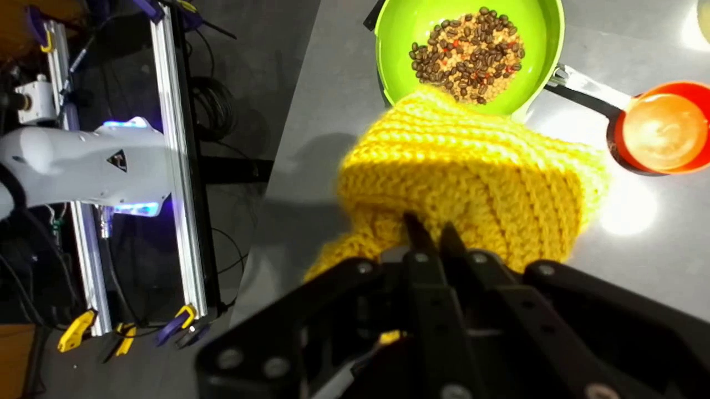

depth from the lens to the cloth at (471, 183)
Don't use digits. Seventeen centimetres.
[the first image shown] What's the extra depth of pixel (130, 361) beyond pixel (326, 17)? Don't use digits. One hundred twenty-three centimetres.
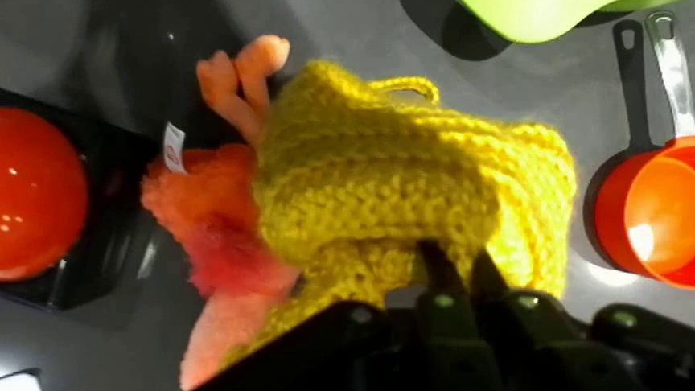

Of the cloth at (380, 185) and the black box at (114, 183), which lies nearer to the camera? The cloth.
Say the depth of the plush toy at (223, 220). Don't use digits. Thirty-three centimetres.
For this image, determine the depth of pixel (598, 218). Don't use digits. Forty centimetres.
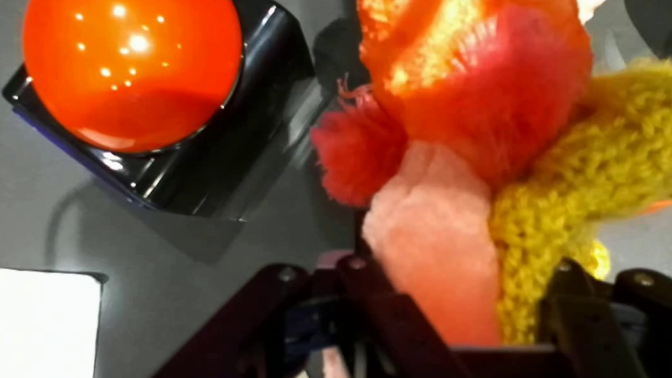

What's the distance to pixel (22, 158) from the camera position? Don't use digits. Thirty centimetres.
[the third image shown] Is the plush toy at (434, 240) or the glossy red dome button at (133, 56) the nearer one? The plush toy.
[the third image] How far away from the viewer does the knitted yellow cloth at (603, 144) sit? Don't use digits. Twelve centimetres.
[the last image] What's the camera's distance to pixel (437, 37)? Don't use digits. Fourteen centimetres.
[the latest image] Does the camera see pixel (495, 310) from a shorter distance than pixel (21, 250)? Yes.
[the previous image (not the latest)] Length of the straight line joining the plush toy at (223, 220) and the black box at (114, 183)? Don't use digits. Seven centimetres.
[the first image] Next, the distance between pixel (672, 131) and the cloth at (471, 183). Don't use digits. Thirty-nine centimetres.
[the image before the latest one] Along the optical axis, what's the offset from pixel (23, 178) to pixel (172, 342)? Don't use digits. Eleven centimetres.
